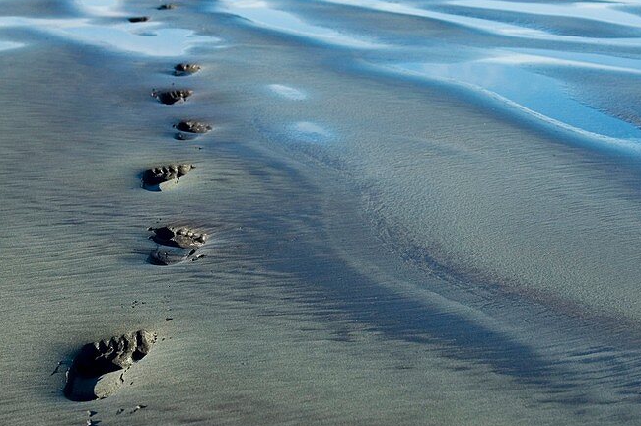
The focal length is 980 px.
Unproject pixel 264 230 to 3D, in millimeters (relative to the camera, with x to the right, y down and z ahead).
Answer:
(-148, 45, 2642)

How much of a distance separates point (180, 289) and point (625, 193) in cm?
143

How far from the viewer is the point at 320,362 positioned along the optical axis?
1943 millimetres

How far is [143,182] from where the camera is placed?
9.99ft

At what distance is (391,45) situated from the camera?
5.41 metres

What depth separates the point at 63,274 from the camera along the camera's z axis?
235 cm

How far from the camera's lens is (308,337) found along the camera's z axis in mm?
2044

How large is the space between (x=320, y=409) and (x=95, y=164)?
172 centimetres

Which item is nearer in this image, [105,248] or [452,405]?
[452,405]

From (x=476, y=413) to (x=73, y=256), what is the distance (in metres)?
1.16

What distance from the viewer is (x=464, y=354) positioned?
1953 millimetres

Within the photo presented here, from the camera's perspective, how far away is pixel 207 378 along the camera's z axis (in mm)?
1871

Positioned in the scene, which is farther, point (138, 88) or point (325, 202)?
point (138, 88)

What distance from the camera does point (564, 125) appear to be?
374cm

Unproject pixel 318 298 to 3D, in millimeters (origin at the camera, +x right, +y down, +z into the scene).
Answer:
(-5, 191, 2225)

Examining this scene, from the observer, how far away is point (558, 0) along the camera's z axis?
696cm

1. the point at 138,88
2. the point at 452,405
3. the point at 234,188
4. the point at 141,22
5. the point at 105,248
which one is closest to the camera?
the point at 452,405

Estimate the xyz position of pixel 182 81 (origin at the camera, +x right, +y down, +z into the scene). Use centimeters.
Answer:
(-63, -60, 451)

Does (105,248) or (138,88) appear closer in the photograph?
(105,248)

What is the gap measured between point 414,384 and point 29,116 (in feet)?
8.23

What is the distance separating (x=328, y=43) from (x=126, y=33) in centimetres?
121

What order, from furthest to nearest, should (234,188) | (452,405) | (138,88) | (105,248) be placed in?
(138,88)
(234,188)
(105,248)
(452,405)

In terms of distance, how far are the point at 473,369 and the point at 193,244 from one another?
937mm
